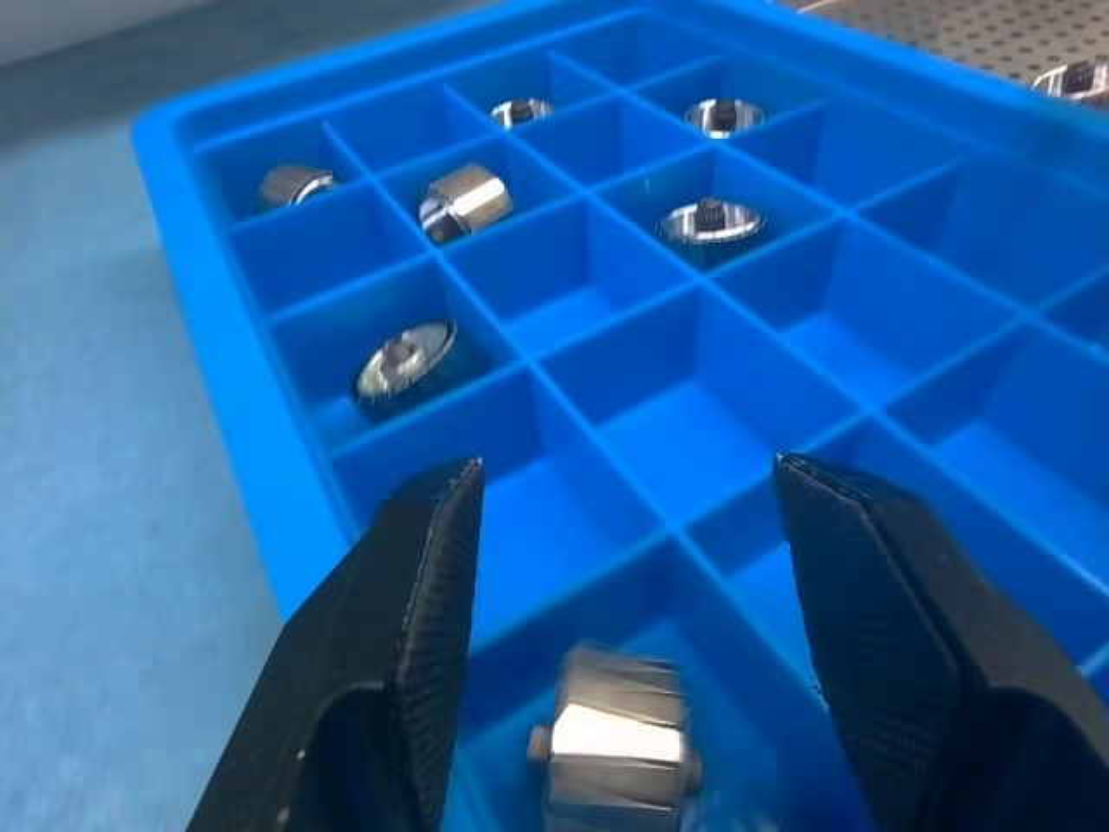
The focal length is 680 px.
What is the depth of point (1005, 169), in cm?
19.5
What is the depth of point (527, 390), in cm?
16.8
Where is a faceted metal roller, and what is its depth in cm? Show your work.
Position in the image: (617, 754)
Opposite edges: (531, 738), (688, 738)
Apparent size = 688 - 531 = 157 px
True size ≈ 2.7 cm
Depth = focal length × true size / apparent size = 680 × 2.7 / 157 = 11.7 cm
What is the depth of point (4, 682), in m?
0.160
